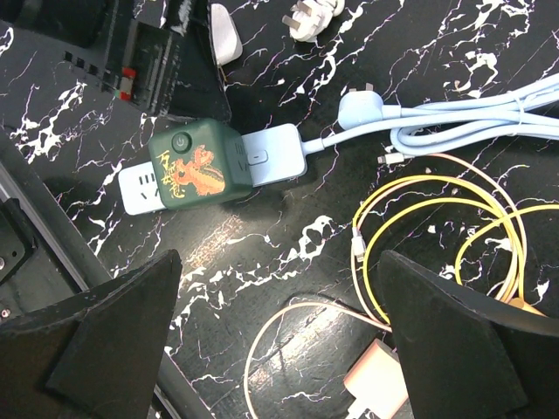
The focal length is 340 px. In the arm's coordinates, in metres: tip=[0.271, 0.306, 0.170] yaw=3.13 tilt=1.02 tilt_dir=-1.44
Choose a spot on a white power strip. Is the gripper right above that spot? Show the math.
White power strip: pixel (274, 148)
Spot straight below the gripper: (322, 257)
Offset right in the image ≈ -0.034 m
Offset up in the image ≈ 0.091 m
Image right, in the arm's axes = (cos(yaw), sin(yaw)) = (cos(3.13), sin(3.13)) = (-1.000, 0.012)
Image up, in the arm's axes = (-sin(yaw), cos(yaw)) = (-0.012, -1.000)
Move = offset right × image right + offset up × image up = -0.034 × (-1.000, 0.012) + 0.091 × (-0.012, -1.000) = (0.033, -0.091) m
Goal = tip + move = (0.271, 0.306) + (0.033, -0.091) = (0.304, 0.215) m
Distance to move = √(0.033² + (-0.091)²) = 0.097 m
Lined up (within 0.02 m)? 0.097 ≥ 0.02, so no
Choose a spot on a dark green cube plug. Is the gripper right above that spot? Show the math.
Dark green cube plug: pixel (198, 157)
Spot straight below the gripper: (322, 257)
Offset right in the image ≈ -0.074 m
Offset up in the image ≈ 0.070 m
Image right, in the arm's axes = (cos(yaw), sin(yaw)) = (cos(3.13), sin(3.13)) = (-1.000, 0.012)
Image up, in the arm's axes = (-sin(yaw), cos(yaw)) = (-0.012, -1.000)
Move = offset right × image right + offset up × image up = -0.074 × (-1.000, 0.012) + 0.070 × (-0.012, -1.000) = (0.073, -0.071) m
Goal = tip + move = (0.271, 0.306) + (0.073, -0.071) = (0.344, 0.235) m
Distance to move = √(0.073² + (-0.071)²) = 0.102 m
Lined up (within 0.02 m)? 0.102 ≥ 0.02, so no
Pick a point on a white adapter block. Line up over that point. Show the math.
White adapter block: pixel (228, 45)
Spot straight below the gripper: (322, 257)
Offset right in the image ≈ -0.080 m
Offset up in the image ≈ 0.197 m
Image right, in the arm's axes = (cos(yaw), sin(yaw)) = (cos(3.13), sin(3.13)) = (-1.000, 0.012)
Image up, in the arm's axes = (-sin(yaw), cos(yaw)) = (-0.012, -1.000)
Move = offset right × image right + offset up × image up = -0.080 × (-1.000, 0.012) + 0.197 × (-0.012, -1.000) = (0.078, -0.198) m
Goal = tip + move = (0.271, 0.306) + (0.078, -0.198) = (0.349, 0.108) m
Distance to move = √(0.078² + (-0.198)²) = 0.213 m
Lined up before moving (within 0.02 m)? 0.213 ≥ 0.02, so no
